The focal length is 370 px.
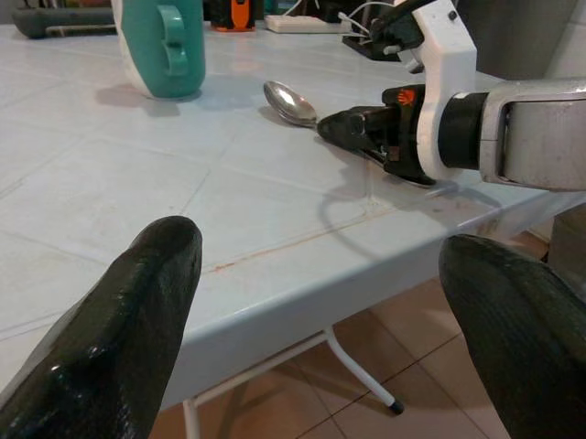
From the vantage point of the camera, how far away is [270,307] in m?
0.176

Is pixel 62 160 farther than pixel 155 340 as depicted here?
Yes

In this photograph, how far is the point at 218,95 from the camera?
394mm

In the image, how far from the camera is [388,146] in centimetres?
26.7

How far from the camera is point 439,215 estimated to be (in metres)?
0.243

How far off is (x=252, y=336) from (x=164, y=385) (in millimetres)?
104

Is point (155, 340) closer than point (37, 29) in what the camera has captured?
Yes

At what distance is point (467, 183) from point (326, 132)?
118mm

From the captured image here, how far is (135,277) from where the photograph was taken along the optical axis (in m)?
0.067

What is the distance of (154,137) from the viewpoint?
0.300 meters

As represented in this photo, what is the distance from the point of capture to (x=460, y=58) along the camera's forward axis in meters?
0.219

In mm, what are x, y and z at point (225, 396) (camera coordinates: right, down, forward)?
(-168, 414, 856)

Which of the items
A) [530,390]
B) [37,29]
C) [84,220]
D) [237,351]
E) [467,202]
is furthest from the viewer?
[37,29]

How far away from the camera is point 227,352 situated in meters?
0.175

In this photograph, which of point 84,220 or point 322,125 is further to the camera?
point 322,125

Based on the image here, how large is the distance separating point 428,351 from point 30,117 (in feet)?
3.192

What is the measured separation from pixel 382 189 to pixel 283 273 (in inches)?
4.33

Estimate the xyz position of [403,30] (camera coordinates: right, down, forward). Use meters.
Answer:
(0.065, -0.116, 0.226)

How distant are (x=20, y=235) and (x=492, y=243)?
222 millimetres

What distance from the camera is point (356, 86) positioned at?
1.534 feet

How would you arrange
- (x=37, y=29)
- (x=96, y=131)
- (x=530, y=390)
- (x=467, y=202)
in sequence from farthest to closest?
(x=37, y=29), (x=96, y=131), (x=467, y=202), (x=530, y=390)

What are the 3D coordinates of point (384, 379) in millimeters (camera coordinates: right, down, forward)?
(214, 396, 910)

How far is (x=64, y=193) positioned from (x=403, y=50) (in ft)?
0.773
